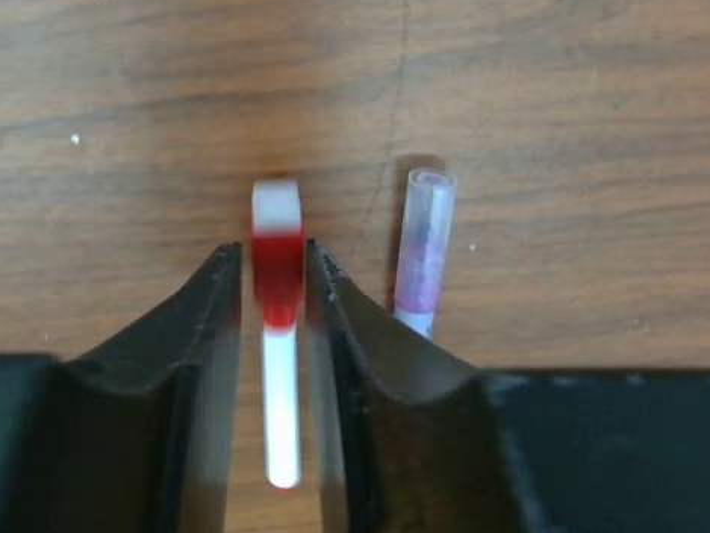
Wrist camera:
Straight-line range from the fingertips to the purple-ended pen seen at (426, 243): 4.2 cm.
Distance from the claw tips to the white pen seen at (279, 403) is estimated at 5.1 cm.
